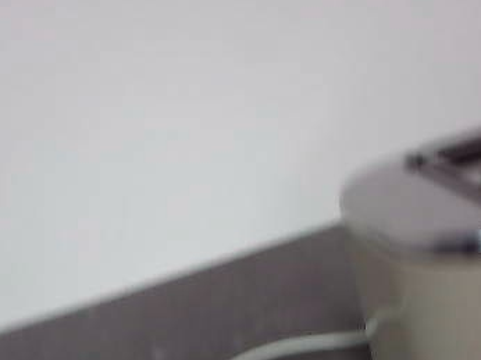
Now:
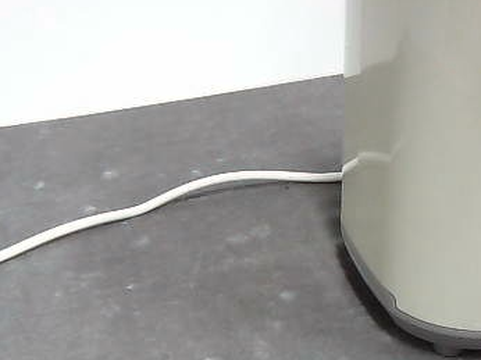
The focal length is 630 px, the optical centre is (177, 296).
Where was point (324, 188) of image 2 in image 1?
[356, 352]
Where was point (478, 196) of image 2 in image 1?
out of view
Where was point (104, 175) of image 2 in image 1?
[155, 357]
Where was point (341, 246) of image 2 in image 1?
out of view
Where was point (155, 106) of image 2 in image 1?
[187, 274]
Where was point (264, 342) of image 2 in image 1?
out of view
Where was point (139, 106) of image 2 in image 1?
[173, 275]
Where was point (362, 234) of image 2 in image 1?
out of view
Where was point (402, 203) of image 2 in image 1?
out of view
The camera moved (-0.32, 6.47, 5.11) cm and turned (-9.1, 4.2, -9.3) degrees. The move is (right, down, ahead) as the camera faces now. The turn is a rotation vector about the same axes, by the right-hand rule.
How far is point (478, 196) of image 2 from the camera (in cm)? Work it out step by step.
Same point in image 1: out of view, so can't triangulate
Estimated depth ≈ 25.0 cm
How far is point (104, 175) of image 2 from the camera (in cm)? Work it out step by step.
Same point in image 1: (155, 357)
Lens distortion: small
Corrected for the turn = (155, 357) rotated by (9.1, -4.2, 9.3) degrees = (107, 249)
Shift in y = 249 − 175 = 74 px
Pixels from centre = 249 − 296 = -47 px
Depth = (focal length × move down − pixels from centre × move ahead) ÷ shift = (630 × 6.47 − (-47) × 5.11) ÷ 74 = (4076.1 − (-240.17)) ÷ 74 = 4316.27 ÷ 74 = 58.3 cm
